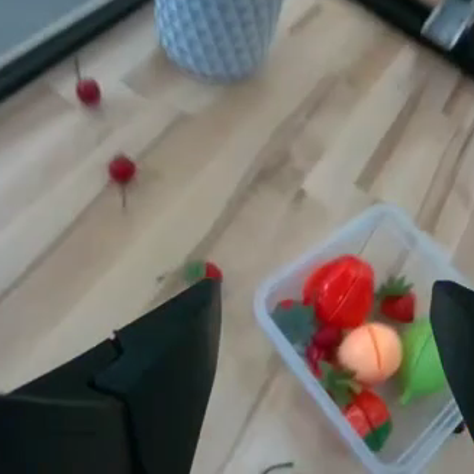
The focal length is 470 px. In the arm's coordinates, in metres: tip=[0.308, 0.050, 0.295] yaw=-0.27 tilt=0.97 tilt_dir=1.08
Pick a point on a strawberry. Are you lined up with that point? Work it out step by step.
Strawberry: at (395, 294)
Where the gripper would land if it went straight down: (180, 453)
Gap right in the picture ≈ 0.171 m
Gap up in the picture ≈ 0.130 m
Picture right, in the arm's axes = (cos(yaw), sin(yaw)) = (cos(-0.27), sin(-0.27)) = (0.964, -0.267)
Picture up, in the arm's axes = (-sin(yaw), cos(yaw)) = (0.267, 0.964)
Move = gap right · picture right + gap up · picture up = 0.171 · (0.964, -0.267) + 0.130 · (0.267, 0.964) = (0.200, 0.080) m
New position = tip + move = (0.308, 0.050) + (0.200, 0.080) = (0.508, 0.130) m
Distance to move = √(0.200² + 0.080²) = 0.215 m
Lined up (within 0.02 m)? 0.215 ≥ 0.02, so no
